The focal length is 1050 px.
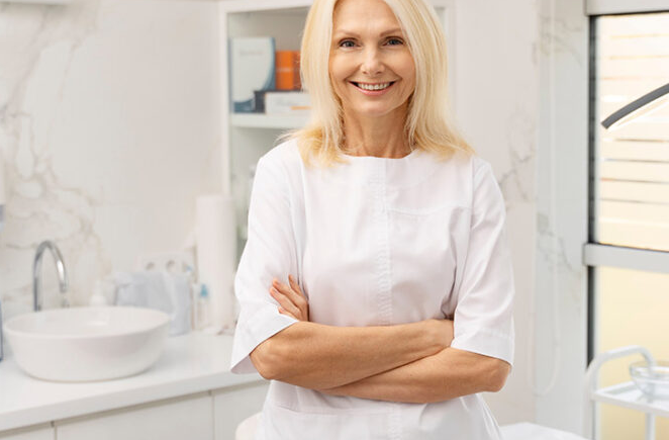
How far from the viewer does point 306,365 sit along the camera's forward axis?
1.50 metres

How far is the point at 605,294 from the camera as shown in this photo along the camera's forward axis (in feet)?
9.24

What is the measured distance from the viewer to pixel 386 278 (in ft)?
5.12

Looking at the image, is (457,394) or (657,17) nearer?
(457,394)

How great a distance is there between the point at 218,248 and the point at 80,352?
0.66m

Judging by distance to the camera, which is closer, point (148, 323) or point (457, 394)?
point (457, 394)

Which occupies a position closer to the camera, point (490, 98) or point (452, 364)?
point (452, 364)

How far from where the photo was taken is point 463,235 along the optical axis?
1.58 m

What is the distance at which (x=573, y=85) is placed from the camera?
2.73 m

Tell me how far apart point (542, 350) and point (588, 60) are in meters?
0.78

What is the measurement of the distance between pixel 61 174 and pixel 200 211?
39cm

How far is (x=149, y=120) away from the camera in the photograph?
2.96m

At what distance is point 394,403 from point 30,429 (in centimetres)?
109

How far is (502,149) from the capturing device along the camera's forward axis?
2.73 m

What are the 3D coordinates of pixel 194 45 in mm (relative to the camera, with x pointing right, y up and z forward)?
(-402, 503, 3029)

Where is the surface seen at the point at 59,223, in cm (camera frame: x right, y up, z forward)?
(-74, -1, 282)

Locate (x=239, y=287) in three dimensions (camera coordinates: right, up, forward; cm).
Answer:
(-15, -10, 160)

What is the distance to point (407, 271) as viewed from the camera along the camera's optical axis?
1560 mm

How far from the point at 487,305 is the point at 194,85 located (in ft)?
5.58

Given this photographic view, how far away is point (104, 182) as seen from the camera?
289 cm

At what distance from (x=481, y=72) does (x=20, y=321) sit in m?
1.34
